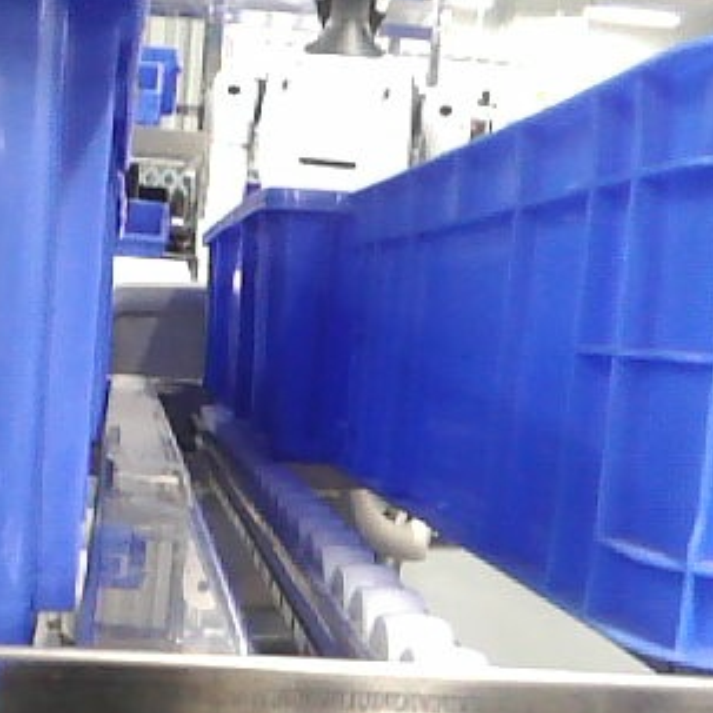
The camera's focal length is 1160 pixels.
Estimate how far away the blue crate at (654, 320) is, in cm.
31.0
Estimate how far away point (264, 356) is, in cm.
74.0
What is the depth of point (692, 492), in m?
0.299
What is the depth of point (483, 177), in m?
0.442
